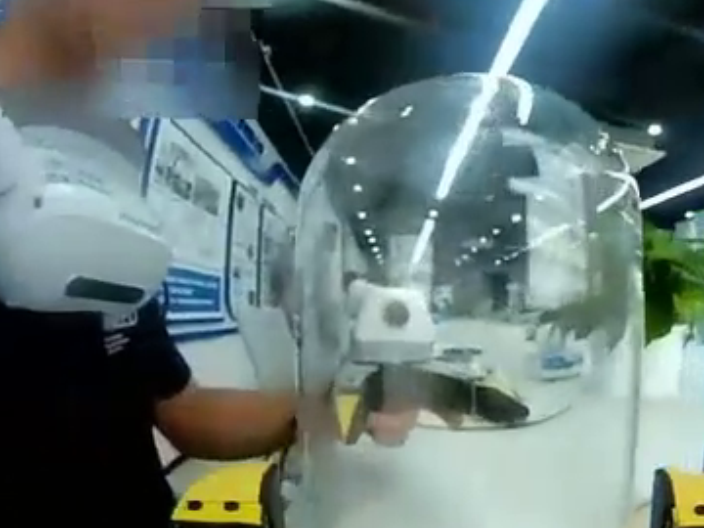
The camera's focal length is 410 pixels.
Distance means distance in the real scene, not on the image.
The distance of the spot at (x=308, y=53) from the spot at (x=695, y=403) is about 3.51 metres.
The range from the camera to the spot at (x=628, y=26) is 2.08 metres.
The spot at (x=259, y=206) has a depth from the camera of 3.90 metres.
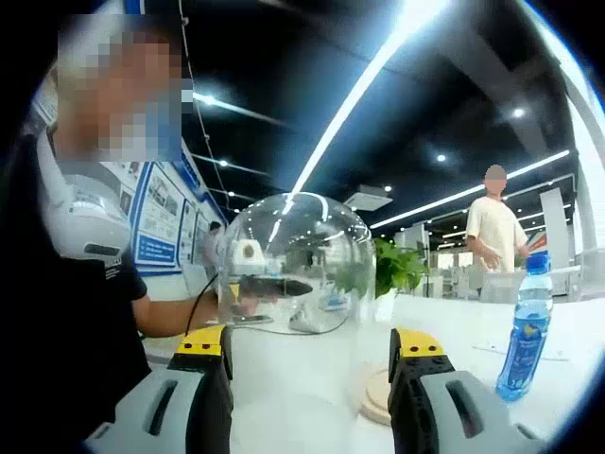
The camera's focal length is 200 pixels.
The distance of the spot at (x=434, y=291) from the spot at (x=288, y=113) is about 4.31 metres.
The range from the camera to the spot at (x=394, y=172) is 3.41 metres.
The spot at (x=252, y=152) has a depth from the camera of 3.27 metres.
